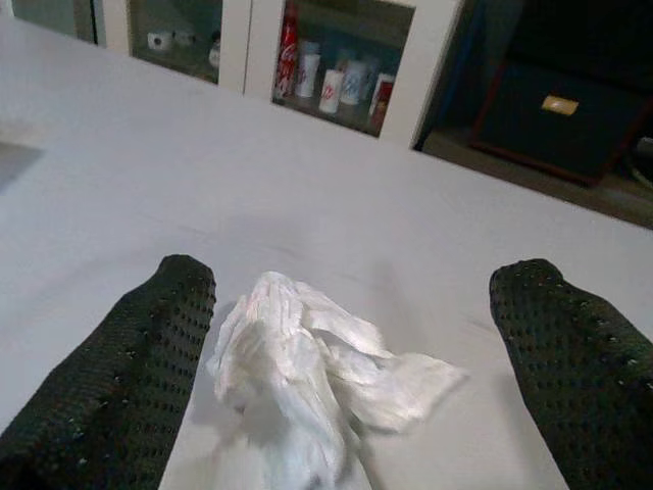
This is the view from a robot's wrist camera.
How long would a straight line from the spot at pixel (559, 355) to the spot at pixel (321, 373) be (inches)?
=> Around 2.9 in, point to point.
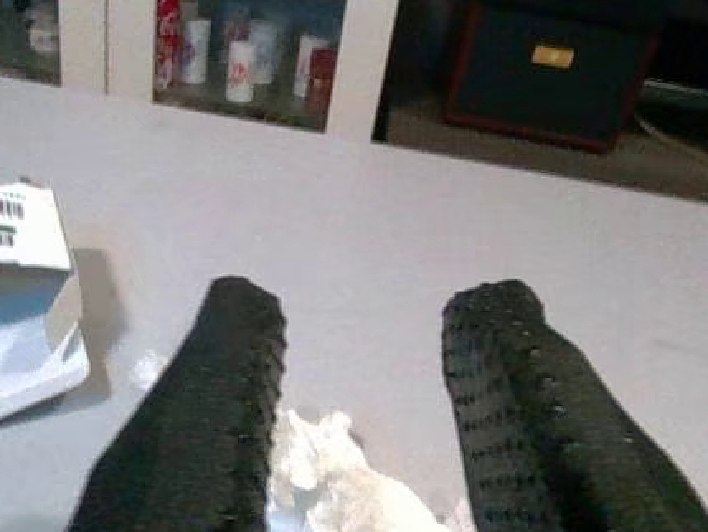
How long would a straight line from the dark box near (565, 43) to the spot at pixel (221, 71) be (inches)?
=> Around 18.1 in, point to point.
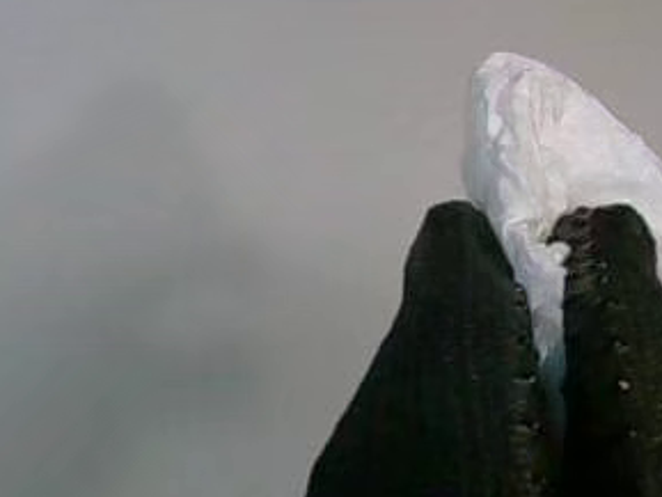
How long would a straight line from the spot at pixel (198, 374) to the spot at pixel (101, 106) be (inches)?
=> Around 3.7 in, point to point.
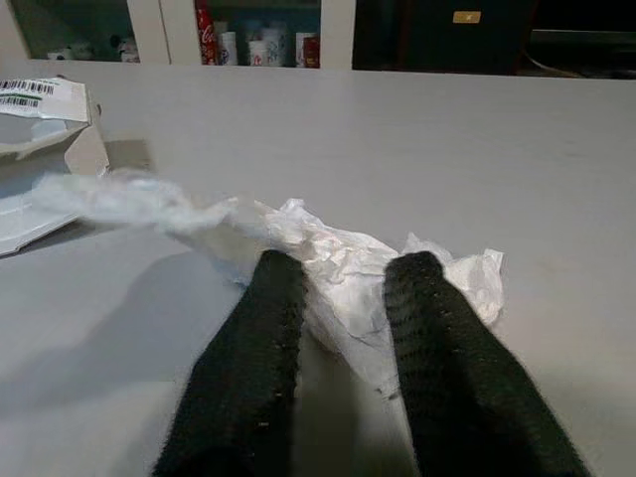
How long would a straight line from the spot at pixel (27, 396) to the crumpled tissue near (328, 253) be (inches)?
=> Around 3.3 in, point to point.
